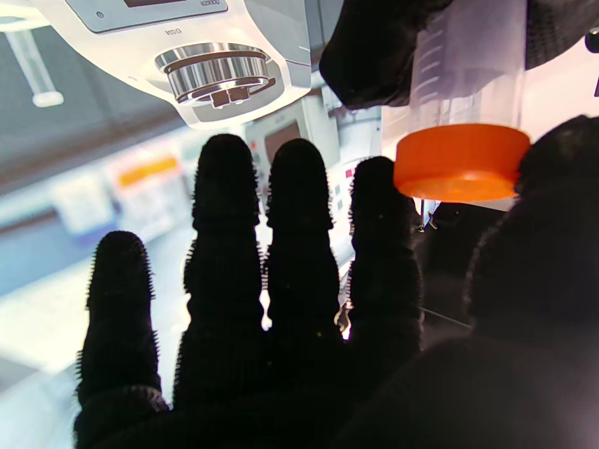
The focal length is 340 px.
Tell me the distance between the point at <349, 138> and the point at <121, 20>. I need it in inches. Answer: 34.7 in
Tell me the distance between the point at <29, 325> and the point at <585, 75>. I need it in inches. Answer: 153.5 in
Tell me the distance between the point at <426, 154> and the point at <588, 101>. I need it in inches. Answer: 150.2 in
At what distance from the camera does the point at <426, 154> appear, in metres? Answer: 0.101 m
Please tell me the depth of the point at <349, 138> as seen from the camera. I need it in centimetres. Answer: 128.5 cm
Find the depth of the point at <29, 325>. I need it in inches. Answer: 19.5 in
